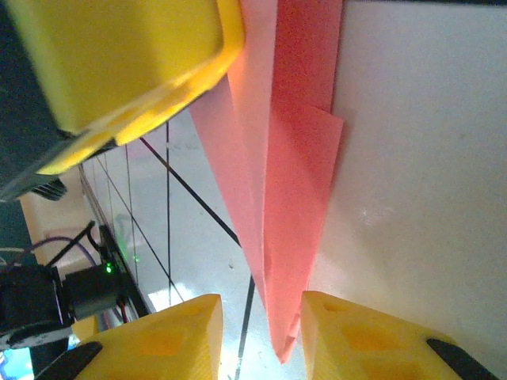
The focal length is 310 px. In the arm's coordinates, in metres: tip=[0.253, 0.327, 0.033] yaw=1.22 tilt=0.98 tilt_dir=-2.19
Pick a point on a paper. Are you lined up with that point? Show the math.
Paper: at (293, 39)
Where the gripper would land if it went straight down: (316, 284)
Offset right in the image: about -0.001 m
Offset up in the image: about 0.076 m
Image right, in the arm's axes = (cos(yaw), sin(yaw)) = (cos(1.22), sin(1.22)) = (0.344, 0.939)
Image up, in the arm's axes = (-sin(yaw), cos(yaw)) = (-0.939, 0.344)
Move = offset right * image right + offset up * image up = -0.001 * (0.344, 0.939) + 0.076 * (-0.939, 0.344) = (-0.072, 0.025) m
New position = tip + move = (0.253, 0.327) + (-0.072, 0.025) = (0.181, 0.352) m
Length of the move = sqrt((-0.072)^2 + 0.025^2) = 0.076 m
Lined up (within 0.02 m)? 0.076 >= 0.02, so no
